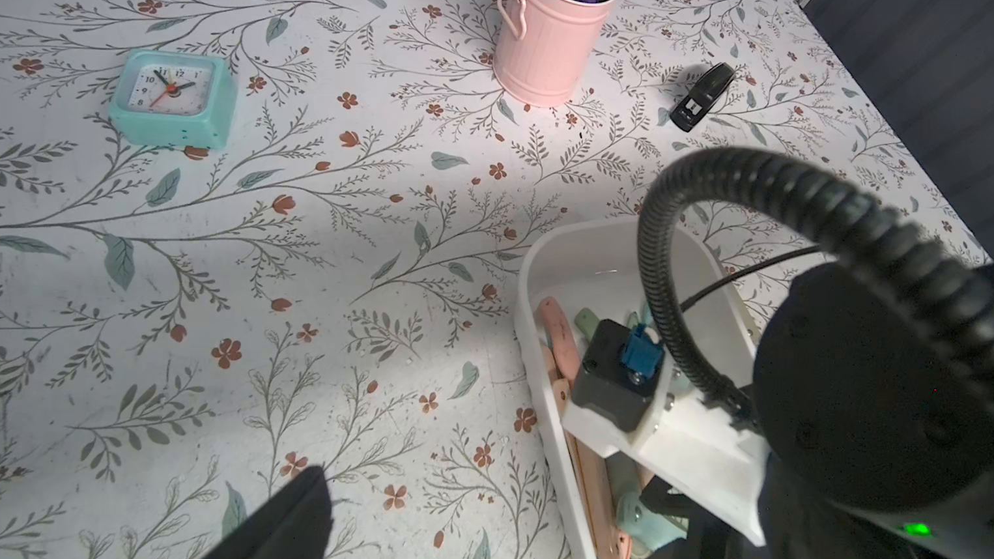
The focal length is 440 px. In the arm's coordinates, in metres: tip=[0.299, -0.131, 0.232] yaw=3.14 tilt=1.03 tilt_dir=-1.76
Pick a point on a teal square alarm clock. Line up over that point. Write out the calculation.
Teal square alarm clock: pixel (172, 106)
Spot straight below the gripper: (441, 505)
Error right in the image ≈ -0.217 m
Error up in the image ≈ 0.230 m
Image right, in the arm's axes = (cos(yaw), sin(yaw)) = (cos(3.14), sin(3.14)) = (-1.000, 0.002)
Image up, in the arm's axes = (-sin(yaw), cos(yaw)) = (-0.002, -1.000)
Move = error right × image right + error up × image up = -0.217 × (-1.000, 0.002) + 0.230 × (-0.002, -1.000) = (0.217, -0.230) m
Goal = tip + move = (0.299, -0.131) + (0.217, -0.230) = (0.516, -0.361) m
Length of the move = √(0.217² + (-0.230)²) = 0.316 m
Lined up before the move (within 0.02 m)? 0.316 ≥ 0.02, so no
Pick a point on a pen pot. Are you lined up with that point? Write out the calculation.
Pen pot: pixel (550, 30)
Spot straight below the gripper: (441, 505)
Error right in the image ≈ 0.045 m
Error up in the image ≈ 0.330 m
Image right, in the arm's axes = (cos(yaw), sin(yaw)) = (cos(3.14), sin(3.14)) = (-1.000, 0.002)
Image up, in the arm's axes = (-sin(yaw), cos(yaw)) = (-0.002, -1.000)
Move = error right × image right + error up × image up = 0.045 × (-1.000, 0.002) + 0.330 × (-0.002, -1.000) = (-0.046, -0.330) m
Goal = tip + move = (0.299, -0.131) + (-0.046, -0.330) = (0.253, -0.461) m
Length of the move = √((-0.046)² + (-0.330)²) = 0.333 m
Lined up (within 0.02 m)? 0.333 ≥ 0.02, so no
